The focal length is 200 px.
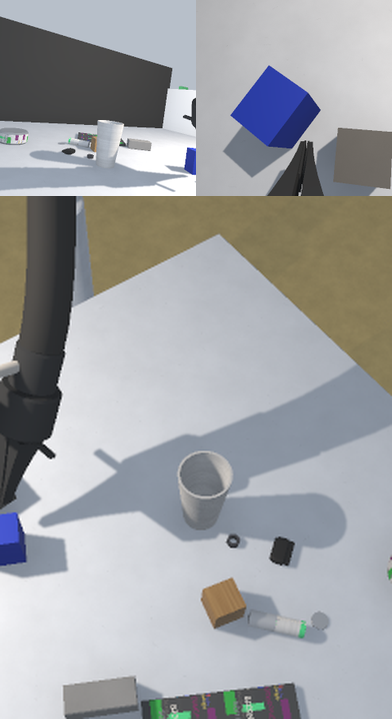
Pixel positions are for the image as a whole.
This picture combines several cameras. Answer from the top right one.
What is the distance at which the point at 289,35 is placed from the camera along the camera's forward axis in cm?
24.7

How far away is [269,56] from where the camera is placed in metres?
0.25

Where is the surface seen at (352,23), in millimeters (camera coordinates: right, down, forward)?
(67, -84, 229)

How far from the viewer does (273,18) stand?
260 millimetres

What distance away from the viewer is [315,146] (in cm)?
20.3

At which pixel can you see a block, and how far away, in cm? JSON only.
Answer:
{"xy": [276, 110], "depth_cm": 15.7}

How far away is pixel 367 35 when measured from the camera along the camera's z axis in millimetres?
220

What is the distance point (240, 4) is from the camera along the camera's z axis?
280 mm

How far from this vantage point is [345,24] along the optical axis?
9.09 inches

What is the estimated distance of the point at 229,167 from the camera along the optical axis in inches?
8.82

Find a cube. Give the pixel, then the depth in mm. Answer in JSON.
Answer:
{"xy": [363, 157], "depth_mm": 147}

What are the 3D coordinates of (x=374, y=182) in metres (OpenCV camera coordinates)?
(0.061, 0.064, 0.140)
